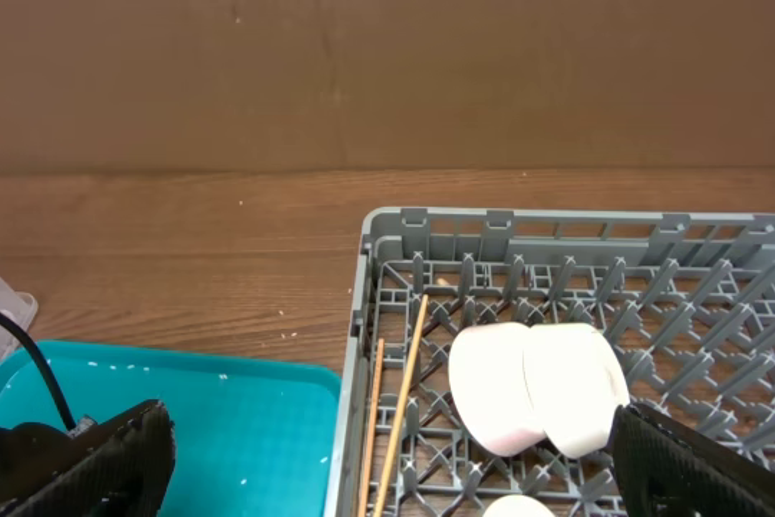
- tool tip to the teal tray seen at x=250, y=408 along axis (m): 0.309
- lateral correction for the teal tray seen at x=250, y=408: left
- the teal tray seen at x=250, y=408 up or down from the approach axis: down
